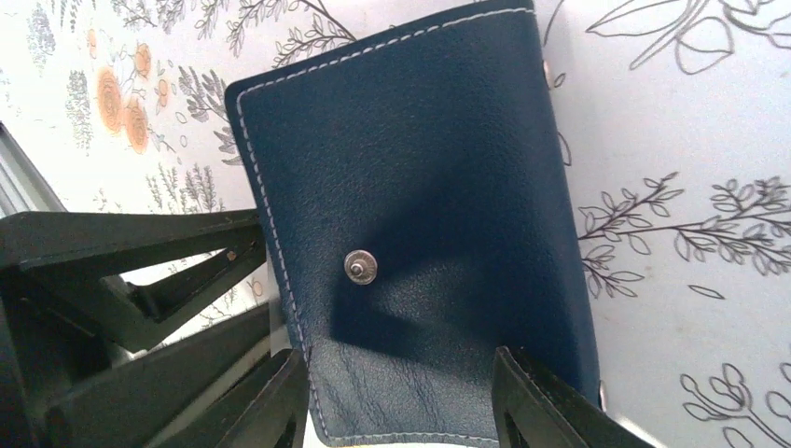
Once the image is turned upside down by a half-turn rotation, is the round metal stud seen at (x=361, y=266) on the left or right of the orange rose seen at (x=108, y=91)?
Options: right | left
Answer: left
To swap the round metal stud and the orange rose seen at (x=108, y=91), which way should someone at the camera slide the orange rose seen at (x=108, y=91), right or left?
Options: right | left
Answer: right
If this photo were flipped upside down, would the wallet appear above the round metal stud?
Options: no | yes
Answer: no
If you rotated this photo by 180 degrees, would the orange rose seen at (x=108, y=91) be the lower of the two, compared with the round metal stud?
Options: yes | no
Answer: yes
